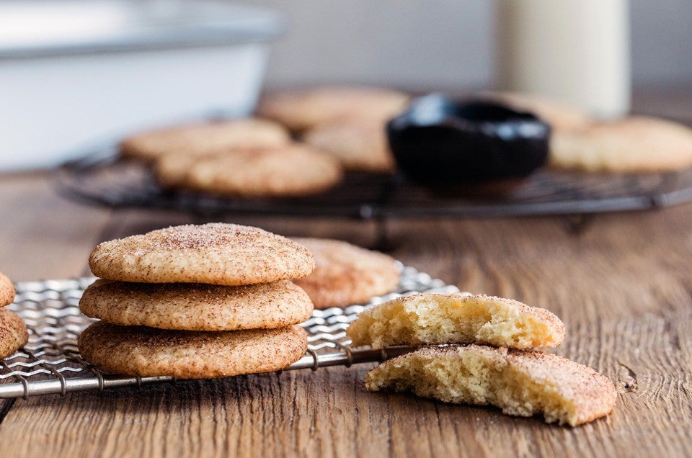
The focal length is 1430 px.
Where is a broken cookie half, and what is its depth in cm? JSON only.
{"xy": [499, 382], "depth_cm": 44.7}
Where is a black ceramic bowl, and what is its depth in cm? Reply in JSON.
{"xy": [466, 142], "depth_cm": 67.7}
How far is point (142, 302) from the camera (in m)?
0.45
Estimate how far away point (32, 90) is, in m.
0.86
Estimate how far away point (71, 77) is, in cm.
87.2
